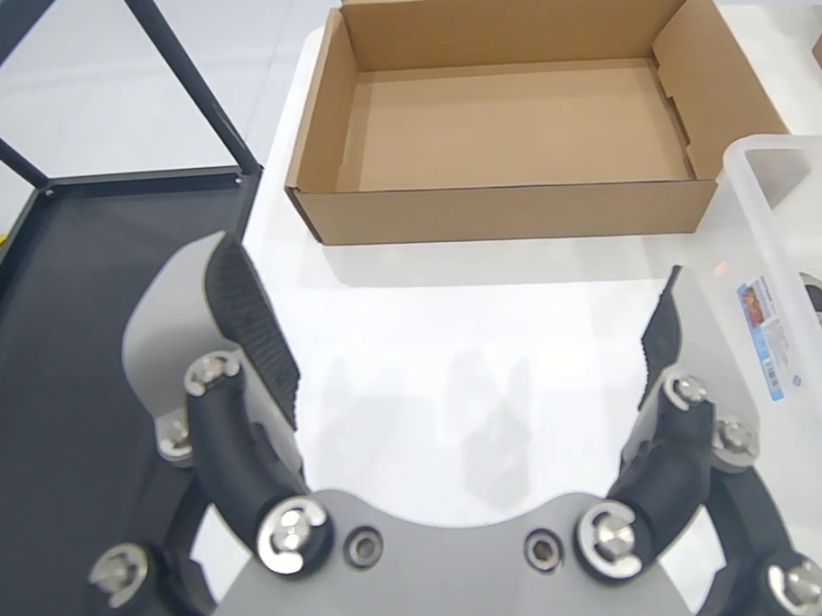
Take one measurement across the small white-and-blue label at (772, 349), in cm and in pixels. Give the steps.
True size: about 5.1 cm
Edges: (750, 283), (785, 387)
Size in pixels = sqrt((785 - 750)^2 + (387 - 283)^2) = 110 px
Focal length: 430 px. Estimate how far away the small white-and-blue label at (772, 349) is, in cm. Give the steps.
Distance = focal length * true size / size in pixels = 430 * 5.1 / 110 = 19.9 cm
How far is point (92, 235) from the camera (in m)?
0.603
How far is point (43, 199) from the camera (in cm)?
64.6
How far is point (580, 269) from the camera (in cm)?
29.6
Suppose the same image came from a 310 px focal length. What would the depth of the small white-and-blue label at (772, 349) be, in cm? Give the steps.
Distance = focal length * true size / size in pixels = 310 * 5.1 / 110 = 14.4 cm
